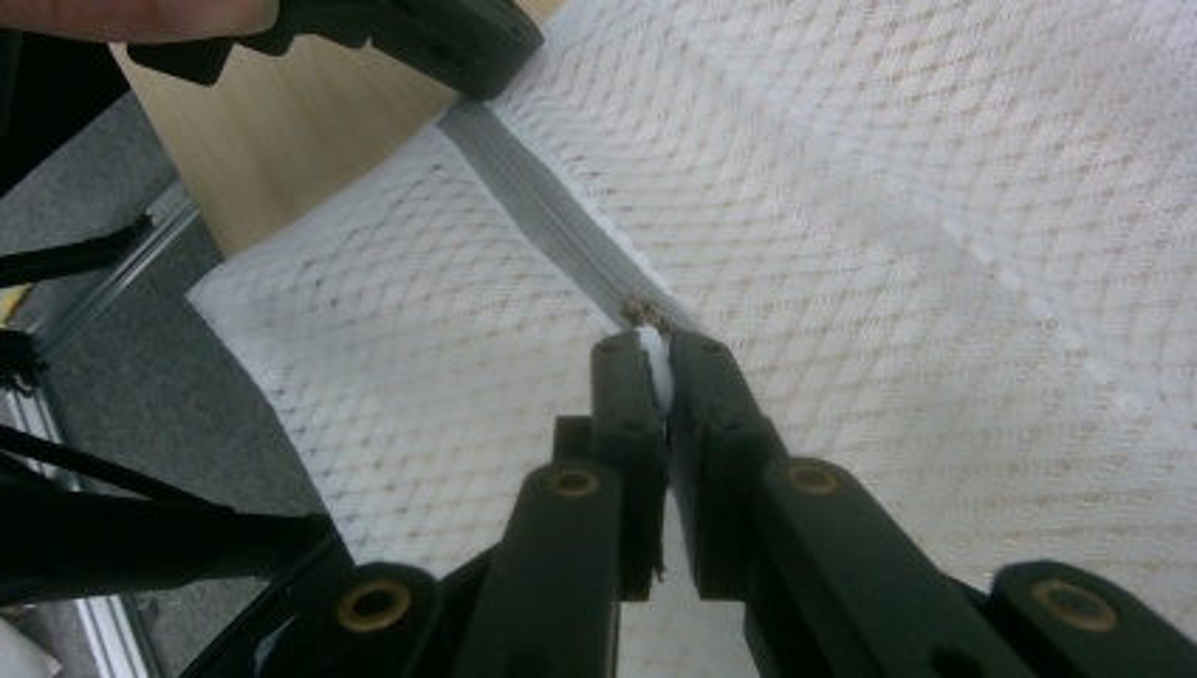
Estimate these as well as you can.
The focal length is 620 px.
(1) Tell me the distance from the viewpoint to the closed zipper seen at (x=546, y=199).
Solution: About 17 cm.
